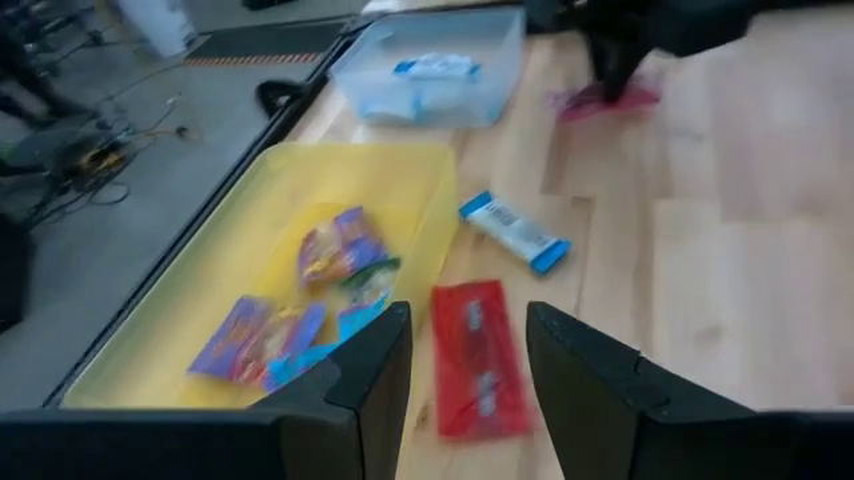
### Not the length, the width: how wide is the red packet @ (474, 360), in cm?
About 5.3 cm.

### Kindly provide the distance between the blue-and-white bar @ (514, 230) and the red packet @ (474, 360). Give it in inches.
About 4.3 in.

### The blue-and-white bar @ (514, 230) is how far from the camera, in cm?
The depth is 33.2 cm.

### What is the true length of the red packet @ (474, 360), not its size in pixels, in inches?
Roughly 4.2 in at its longest.

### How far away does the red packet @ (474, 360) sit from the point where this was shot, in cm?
Maybe 27.6 cm.

